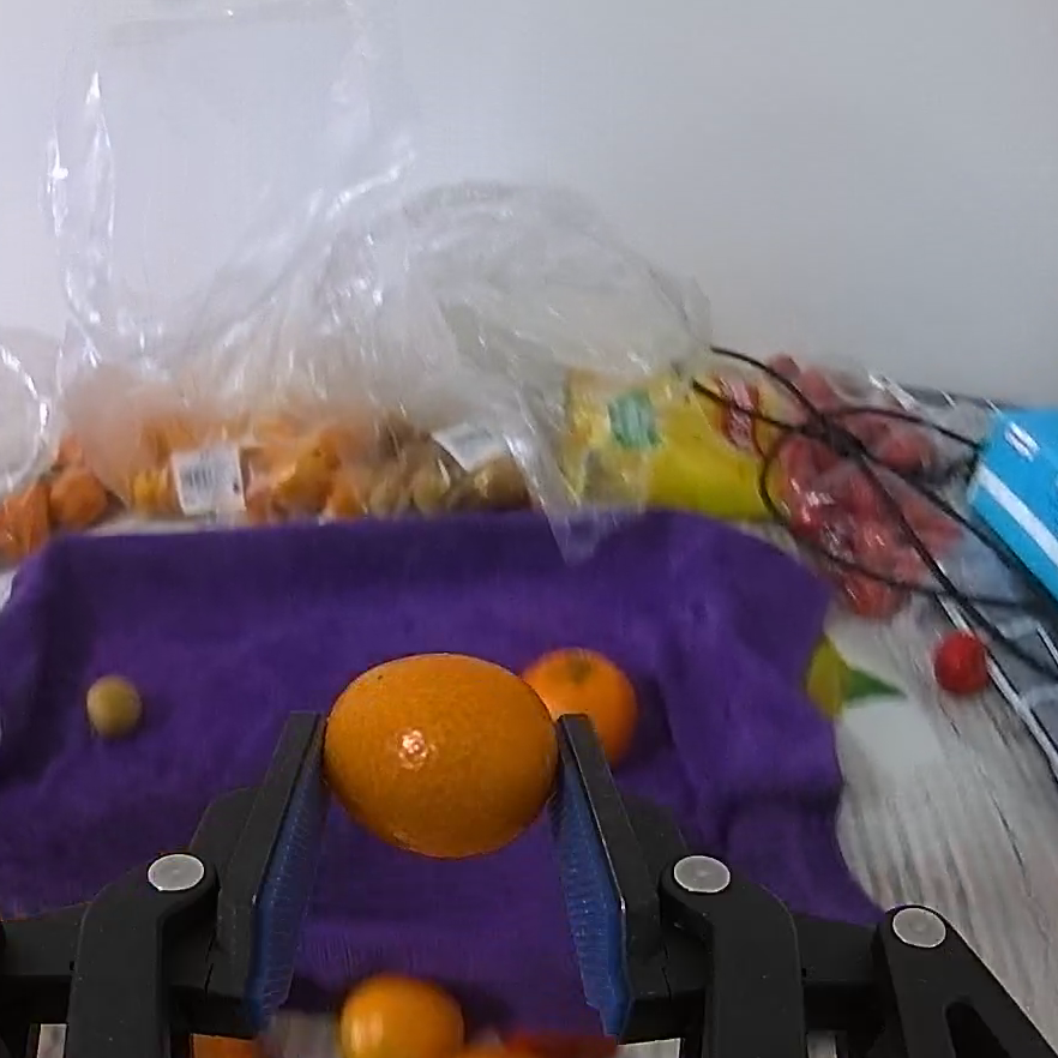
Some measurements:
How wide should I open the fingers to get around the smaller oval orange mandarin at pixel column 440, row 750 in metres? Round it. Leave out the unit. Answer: 0.03
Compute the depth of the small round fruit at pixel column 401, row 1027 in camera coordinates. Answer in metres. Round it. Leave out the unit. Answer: 0.16
